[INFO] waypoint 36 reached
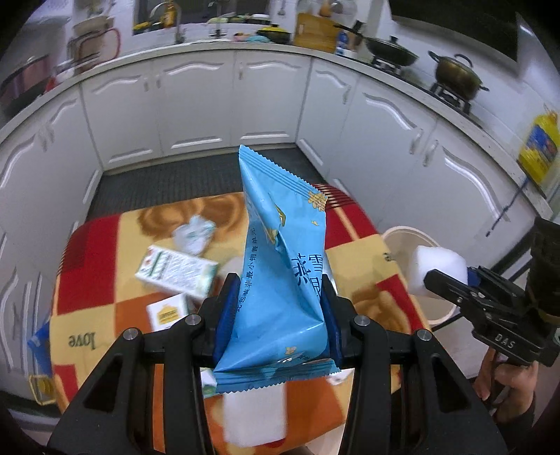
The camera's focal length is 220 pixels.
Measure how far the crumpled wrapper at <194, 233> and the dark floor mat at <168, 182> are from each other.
roughly 1042 millimeters
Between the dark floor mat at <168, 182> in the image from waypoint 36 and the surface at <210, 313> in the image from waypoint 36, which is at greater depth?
The more distant is the dark floor mat at <168, 182> in the image from waypoint 36.
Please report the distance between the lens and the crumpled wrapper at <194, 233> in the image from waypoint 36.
Somewhere near 288 millimeters.
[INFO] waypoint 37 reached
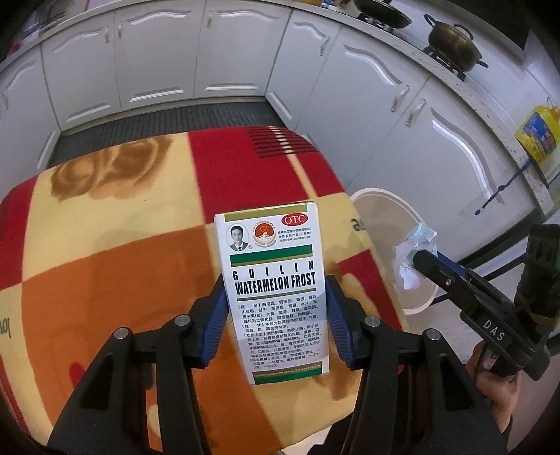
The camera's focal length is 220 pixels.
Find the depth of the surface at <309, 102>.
It's about 883 millimeters away.
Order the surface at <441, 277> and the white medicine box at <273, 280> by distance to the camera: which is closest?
The white medicine box at <273, 280> is nearer.
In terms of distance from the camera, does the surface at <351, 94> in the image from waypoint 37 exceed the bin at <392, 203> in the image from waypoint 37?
Yes
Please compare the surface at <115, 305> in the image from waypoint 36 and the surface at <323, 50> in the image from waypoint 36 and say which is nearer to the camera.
The surface at <115, 305> in the image from waypoint 36, it seems.
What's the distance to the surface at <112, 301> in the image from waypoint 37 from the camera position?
Around 144 millimeters.
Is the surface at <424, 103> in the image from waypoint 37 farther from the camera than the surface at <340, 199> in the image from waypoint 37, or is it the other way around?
The surface at <424, 103> in the image from waypoint 37 is more distant.
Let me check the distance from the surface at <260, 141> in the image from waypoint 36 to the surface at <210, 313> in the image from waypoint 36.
Close to 1458 millimeters.
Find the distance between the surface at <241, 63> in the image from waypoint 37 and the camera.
It's 970 millimeters away.
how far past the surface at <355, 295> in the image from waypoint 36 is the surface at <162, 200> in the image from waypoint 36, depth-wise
It's 762 millimeters farther away.
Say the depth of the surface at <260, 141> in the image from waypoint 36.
Its depth is about 1394 millimeters.
